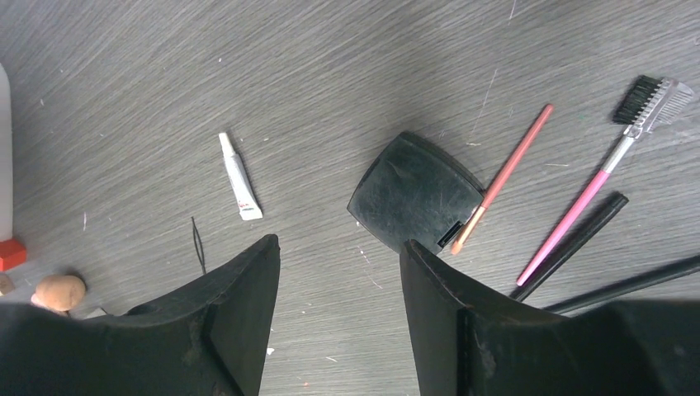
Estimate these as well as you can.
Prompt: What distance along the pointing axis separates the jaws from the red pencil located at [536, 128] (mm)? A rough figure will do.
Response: 73

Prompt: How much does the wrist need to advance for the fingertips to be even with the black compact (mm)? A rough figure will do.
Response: 58

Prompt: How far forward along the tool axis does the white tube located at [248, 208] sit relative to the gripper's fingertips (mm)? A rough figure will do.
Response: 96

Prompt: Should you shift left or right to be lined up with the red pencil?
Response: right

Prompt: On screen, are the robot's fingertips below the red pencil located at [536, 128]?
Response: yes

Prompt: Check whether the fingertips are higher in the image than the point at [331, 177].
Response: no

